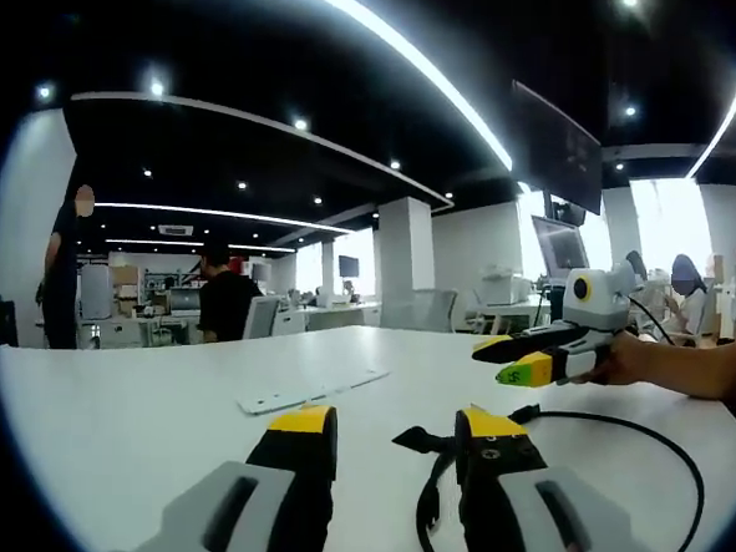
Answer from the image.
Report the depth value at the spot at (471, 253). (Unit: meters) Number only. 4.74
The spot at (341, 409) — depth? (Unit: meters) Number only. 0.32
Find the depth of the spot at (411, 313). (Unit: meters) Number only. 2.05
